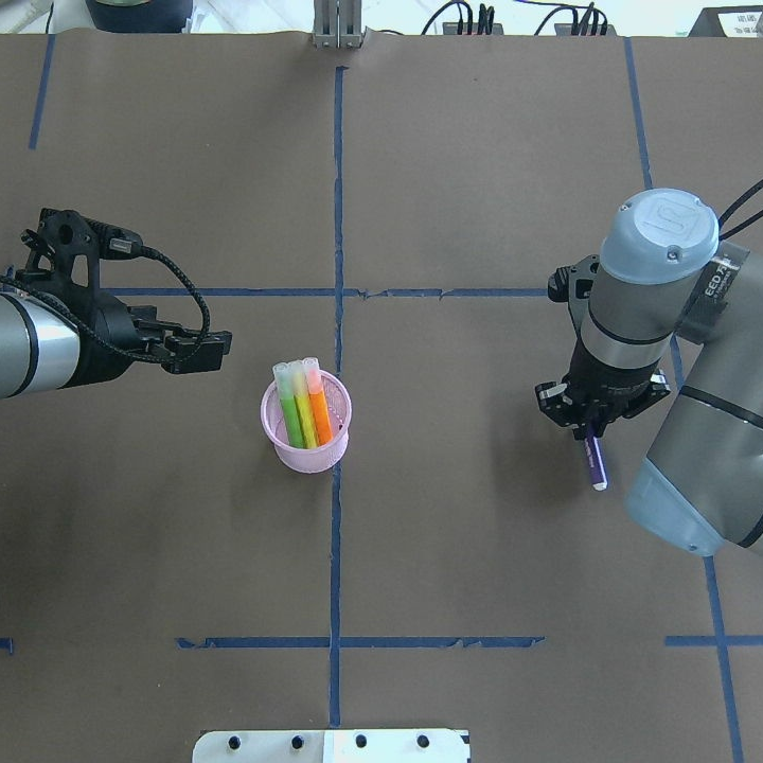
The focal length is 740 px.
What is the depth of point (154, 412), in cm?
84.4
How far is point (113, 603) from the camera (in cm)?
76.6
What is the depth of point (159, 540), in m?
0.791
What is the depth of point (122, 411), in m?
0.843
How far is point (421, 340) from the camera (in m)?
0.884
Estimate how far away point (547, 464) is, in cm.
82.3
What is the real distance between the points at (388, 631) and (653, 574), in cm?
28.8
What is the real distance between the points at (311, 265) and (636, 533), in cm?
48.2
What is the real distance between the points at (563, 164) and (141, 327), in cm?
61.7
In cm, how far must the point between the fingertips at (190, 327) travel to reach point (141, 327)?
9.4
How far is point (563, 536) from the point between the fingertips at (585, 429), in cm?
12.2
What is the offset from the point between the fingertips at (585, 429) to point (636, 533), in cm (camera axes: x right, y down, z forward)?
4.5, 11.0, -3.1
